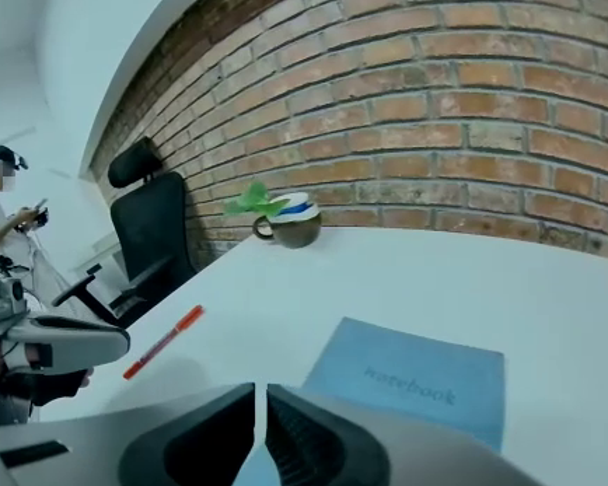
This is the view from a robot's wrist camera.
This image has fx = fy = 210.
Is it more than 300 cm from the camera to the spot at (84, 172)? Return a boolean.

false

depth from camera for the spot at (119, 406)

around 13.2 cm

How much is the distance from the spot at (392, 209) to the spot at (380, 157)?

around 12.1 cm

